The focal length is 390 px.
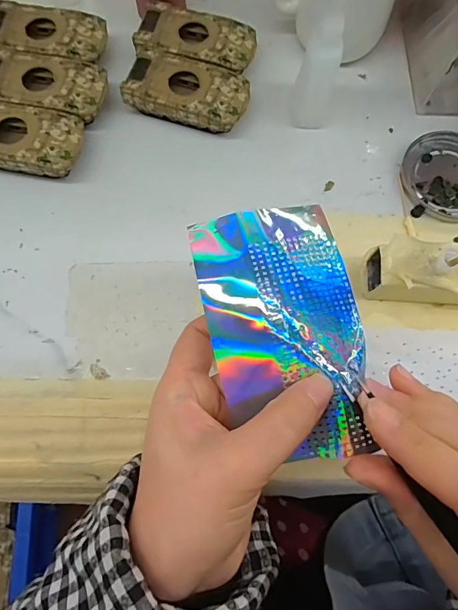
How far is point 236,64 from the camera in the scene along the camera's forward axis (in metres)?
0.321

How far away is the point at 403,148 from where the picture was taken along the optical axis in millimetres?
323

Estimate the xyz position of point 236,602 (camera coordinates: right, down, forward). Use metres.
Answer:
(0.003, 0.120, 0.157)

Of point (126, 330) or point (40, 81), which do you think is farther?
point (40, 81)

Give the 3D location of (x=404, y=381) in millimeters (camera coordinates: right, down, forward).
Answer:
(83, 36, 184)

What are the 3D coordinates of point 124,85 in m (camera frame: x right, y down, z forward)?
(-0.082, -0.172, 0.306)

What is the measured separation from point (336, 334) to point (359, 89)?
0.877ft

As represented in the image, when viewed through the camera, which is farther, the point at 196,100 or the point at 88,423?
the point at 196,100

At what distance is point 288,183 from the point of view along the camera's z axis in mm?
315

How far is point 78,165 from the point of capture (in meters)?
0.308

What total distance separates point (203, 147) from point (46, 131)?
4.71 inches

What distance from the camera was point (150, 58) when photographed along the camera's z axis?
0.314 m

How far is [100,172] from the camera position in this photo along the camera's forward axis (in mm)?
310

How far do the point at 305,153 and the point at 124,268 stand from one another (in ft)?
0.571

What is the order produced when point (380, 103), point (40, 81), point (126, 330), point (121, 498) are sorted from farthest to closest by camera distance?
1. point (380, 103)
2. point (40, 81)
3. point (126, 330)
4. point (121, 498)

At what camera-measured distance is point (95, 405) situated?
0.258 metres

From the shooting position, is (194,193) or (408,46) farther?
(408,46)

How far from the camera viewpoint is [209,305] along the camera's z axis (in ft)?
0.607

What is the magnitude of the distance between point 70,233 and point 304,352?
208mm

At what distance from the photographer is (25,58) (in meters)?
0.311

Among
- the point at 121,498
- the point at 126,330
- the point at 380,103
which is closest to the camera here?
the point at 121,498

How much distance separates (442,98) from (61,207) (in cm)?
32.5

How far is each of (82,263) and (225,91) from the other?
0.177 meters
